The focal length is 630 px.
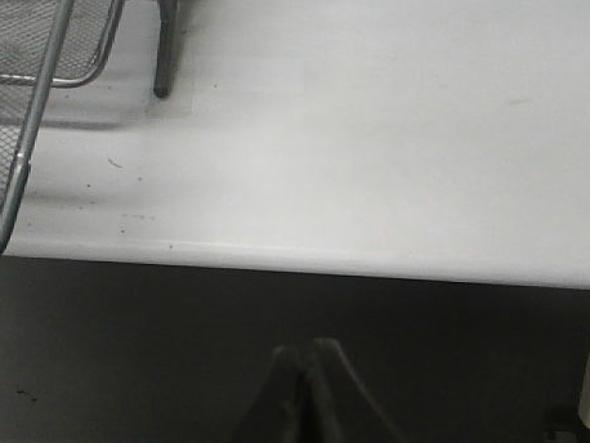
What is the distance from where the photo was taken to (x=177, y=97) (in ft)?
1.429

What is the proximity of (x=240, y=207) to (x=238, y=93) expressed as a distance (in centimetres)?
8.8

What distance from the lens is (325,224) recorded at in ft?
1.295

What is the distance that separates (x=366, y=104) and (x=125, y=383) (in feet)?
2.486

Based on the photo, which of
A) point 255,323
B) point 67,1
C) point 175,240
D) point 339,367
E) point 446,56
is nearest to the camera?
point 339,367

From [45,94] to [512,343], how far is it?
88.2 centimetres

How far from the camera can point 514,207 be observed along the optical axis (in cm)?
39.7

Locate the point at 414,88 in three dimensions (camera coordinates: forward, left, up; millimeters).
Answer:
(437, -82, 92)

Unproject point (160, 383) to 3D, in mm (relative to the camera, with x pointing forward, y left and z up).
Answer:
(1025, 216, -260)

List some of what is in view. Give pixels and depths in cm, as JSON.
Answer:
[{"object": "white table", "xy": [434, 106], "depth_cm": 43.0}]

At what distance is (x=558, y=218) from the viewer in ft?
1.291

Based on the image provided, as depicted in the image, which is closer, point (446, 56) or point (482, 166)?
point (482, 166)

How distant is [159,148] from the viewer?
419 mm

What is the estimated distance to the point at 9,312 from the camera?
1082mm

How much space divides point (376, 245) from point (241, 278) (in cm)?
54.8

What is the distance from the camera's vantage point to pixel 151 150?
419mm

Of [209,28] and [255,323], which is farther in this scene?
[255,323]

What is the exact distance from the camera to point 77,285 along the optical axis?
105.7 cm
